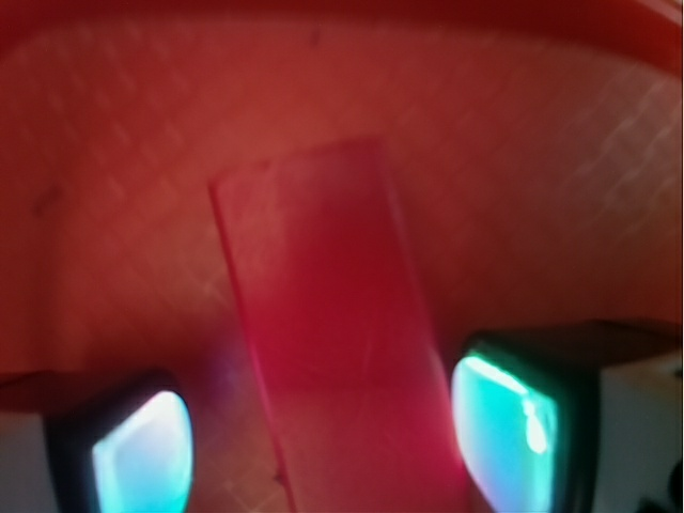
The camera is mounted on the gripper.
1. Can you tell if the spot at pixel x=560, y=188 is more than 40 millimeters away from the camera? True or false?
True.
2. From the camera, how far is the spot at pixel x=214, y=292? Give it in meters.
0.07
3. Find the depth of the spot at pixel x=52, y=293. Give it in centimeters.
7
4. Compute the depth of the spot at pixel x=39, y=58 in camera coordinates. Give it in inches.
3
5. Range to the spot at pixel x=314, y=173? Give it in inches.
3
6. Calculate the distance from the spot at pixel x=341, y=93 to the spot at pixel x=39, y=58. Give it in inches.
3
